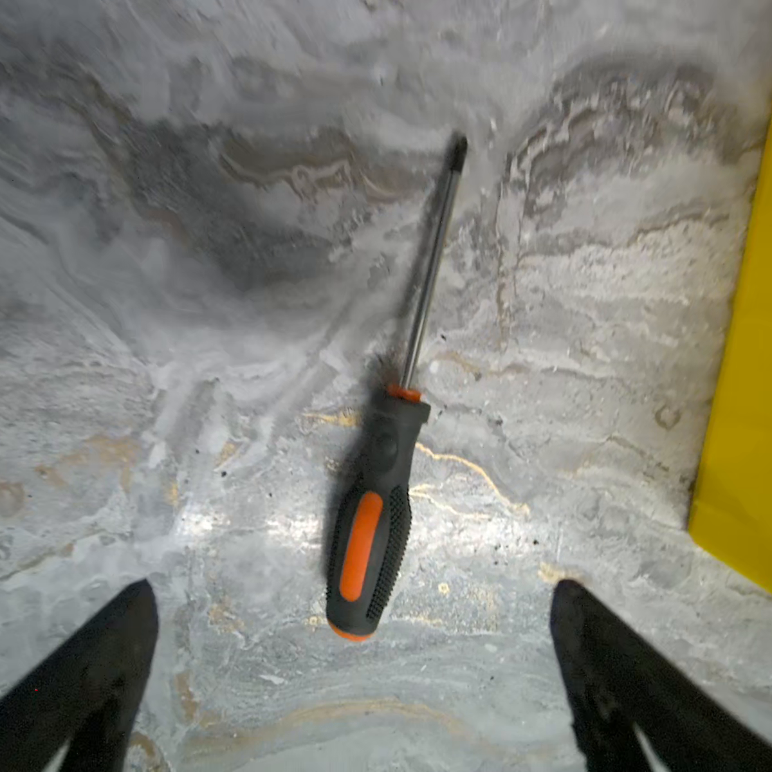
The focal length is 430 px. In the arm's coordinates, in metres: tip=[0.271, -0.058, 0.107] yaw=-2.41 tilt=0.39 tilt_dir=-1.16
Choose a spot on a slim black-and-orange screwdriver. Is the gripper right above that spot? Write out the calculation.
Slim black-and-orange screwdriver: pixel (372, 516)
Spot straight below the gripper: (327, 470)
Gap right in the image: about 0.015 m
Gap up in the image: about -0.010 m
Image right, in the arm's axes = (cos(yaw), sin(yaw)) = (cos(-2.41), sin(-2.41)) = (-0.744, -0.668)
Image up, in the arm's axes = (-sin(yaw), cos(yaw)) = (0.668, -0.744)
Move = gap right * image right + gap up * image up = 0.015 * (-0.744, -0.668) + (-0.010) * (0.668, -0.744) = (-0.018, -0.003) m
Goal = tip + move = (0.271, -0.058) + (-0.018, -0.003) = (0.253, -0.061) m
Distance to move = sqrt((-0.018)^2 + (-0.003)^2) = 0.018 m
Lined up (within 0.02 m)? 0.018 < 0.02, so yes
